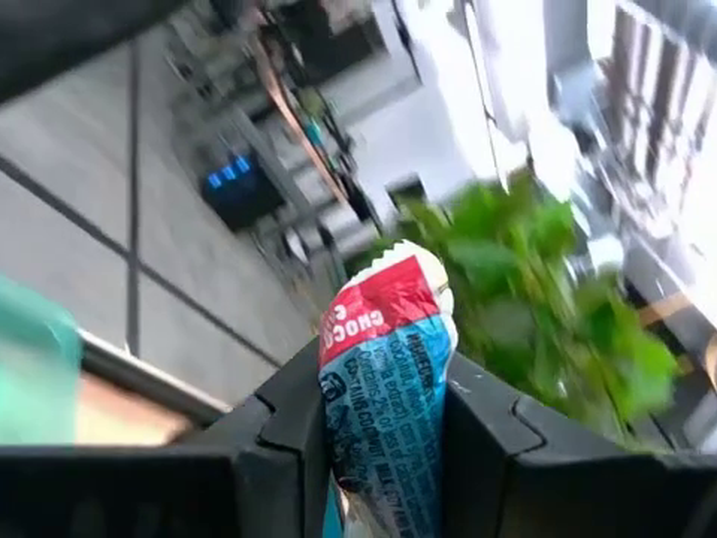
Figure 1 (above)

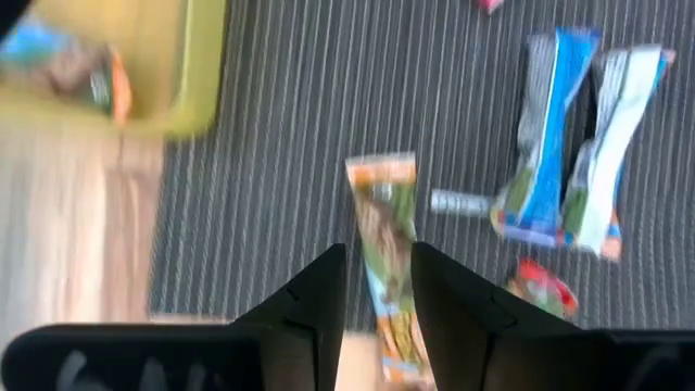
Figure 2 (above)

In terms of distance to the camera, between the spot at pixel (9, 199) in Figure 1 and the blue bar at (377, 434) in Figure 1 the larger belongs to the spot at pixel (9, 199) in Figure 1.
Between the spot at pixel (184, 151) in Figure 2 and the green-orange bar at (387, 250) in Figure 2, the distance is 133 mm.
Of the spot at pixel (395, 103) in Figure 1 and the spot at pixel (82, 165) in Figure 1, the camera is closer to the spot at pixel (82, 165) in Figure 1.
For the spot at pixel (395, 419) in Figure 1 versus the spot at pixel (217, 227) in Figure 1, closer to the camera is the spot at pixel (395, 419) in Figure 1.
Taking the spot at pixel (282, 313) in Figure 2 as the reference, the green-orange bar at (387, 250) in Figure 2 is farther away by 143 mm.
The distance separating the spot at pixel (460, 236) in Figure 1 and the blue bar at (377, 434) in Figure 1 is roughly 243 mm.
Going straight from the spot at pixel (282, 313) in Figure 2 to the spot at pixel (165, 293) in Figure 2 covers 178 mm.
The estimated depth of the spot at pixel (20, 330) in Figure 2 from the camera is 199 mm.
